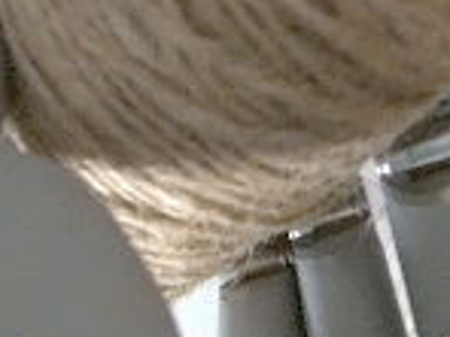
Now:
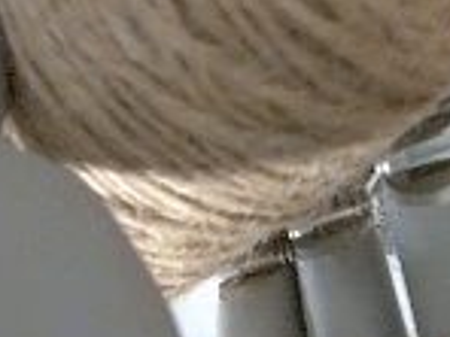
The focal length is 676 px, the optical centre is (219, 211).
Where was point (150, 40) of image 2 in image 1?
moved
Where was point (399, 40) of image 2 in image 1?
moved
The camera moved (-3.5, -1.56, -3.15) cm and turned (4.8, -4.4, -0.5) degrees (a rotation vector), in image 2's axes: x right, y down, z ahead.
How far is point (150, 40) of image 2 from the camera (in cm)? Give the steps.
In image 1: it moved, so can't triangulate
Estimated depth ≈ 8.0 cm
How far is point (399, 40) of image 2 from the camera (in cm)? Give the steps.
In image 1: it moved, so can't triangulate
Estimated depth ≈ 8.3 cm
